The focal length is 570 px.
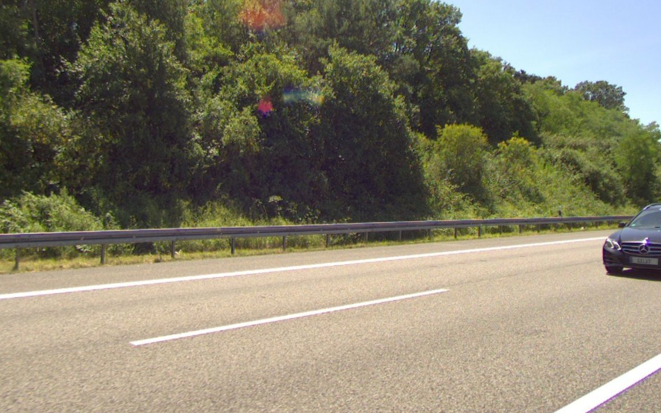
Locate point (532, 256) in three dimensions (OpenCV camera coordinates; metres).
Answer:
(5.31, 1.28, 15.83)

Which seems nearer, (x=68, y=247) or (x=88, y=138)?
(x=68, y=247)

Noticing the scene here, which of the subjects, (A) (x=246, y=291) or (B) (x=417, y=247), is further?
(B) (x=417, y=247)

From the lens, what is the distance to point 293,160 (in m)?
24.1

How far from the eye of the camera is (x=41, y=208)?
1489cm

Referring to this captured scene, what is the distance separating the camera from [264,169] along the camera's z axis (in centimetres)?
2281

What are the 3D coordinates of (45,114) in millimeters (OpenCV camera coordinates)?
(-8718, -2703, 16469)

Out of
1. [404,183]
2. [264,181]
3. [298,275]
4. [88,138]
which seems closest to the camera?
[298,275]

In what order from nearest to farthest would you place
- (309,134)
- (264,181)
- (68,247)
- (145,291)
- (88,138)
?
(145,291)
(68,247)
(88,138)
(264,181)
(309,134)

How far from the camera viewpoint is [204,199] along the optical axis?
65.8ft

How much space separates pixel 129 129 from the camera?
19.0m

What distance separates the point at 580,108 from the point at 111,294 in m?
80.1

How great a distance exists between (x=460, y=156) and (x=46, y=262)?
27128 mm

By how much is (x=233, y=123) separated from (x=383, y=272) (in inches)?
451

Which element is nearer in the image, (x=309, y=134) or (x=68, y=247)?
(x=68, y=247)

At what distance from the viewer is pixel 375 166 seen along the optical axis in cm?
2629

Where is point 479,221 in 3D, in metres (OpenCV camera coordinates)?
(6.38, 0.64, 25.46)

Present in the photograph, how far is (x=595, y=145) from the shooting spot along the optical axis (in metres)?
59.4

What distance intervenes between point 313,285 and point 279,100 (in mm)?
15897

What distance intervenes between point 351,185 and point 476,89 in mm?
27562

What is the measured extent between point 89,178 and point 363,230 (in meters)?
10.8

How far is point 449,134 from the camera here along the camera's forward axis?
1367 inches

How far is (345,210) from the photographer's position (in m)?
24.7
